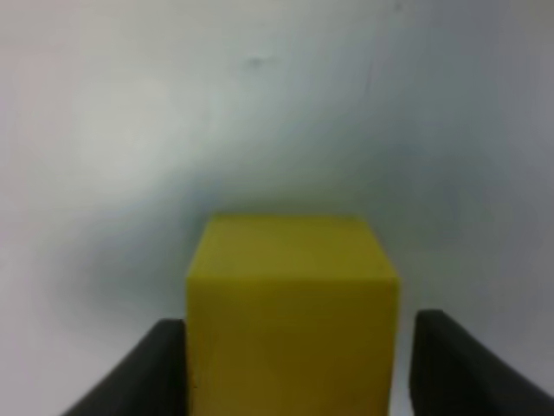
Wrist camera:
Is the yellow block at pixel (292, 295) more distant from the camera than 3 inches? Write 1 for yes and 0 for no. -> 1
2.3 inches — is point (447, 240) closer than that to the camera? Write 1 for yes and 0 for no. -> 0
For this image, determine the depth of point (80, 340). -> ~5.4 inches
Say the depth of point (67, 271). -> ~5.2 inches
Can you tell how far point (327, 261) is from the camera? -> ~4.2 inches
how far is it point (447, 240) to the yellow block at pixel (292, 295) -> ~2.1 inches
